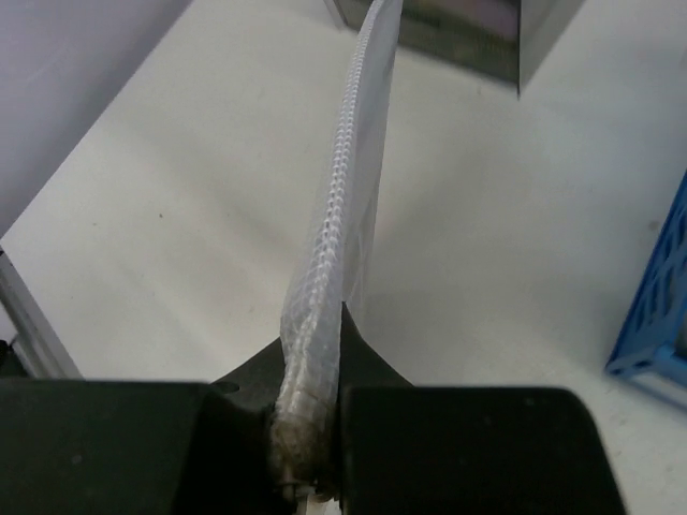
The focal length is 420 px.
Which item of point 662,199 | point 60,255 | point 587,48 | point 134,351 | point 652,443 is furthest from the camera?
point 60,255

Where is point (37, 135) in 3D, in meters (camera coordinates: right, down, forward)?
(-0.475, -0.198, 0.643)

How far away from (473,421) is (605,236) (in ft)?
1.296

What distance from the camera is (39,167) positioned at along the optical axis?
2.198 feet

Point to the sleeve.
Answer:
(341, 205)

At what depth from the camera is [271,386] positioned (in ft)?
0.248

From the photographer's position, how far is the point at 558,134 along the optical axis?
40.4cm

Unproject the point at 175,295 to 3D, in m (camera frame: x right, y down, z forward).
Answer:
(-0.200, 0.038, 0.498)

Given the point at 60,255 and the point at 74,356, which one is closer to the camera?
the point at 74,356

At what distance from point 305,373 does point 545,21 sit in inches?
16.22

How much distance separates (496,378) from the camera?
35.4cm

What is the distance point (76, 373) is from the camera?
514mm

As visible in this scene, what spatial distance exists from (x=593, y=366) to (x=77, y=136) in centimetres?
78.7

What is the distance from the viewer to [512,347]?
0.358 meters

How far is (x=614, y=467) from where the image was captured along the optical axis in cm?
30.6

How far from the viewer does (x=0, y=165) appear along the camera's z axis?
2.072 ft

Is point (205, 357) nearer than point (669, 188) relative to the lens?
No

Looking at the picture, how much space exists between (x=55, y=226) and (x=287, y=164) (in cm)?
38.0
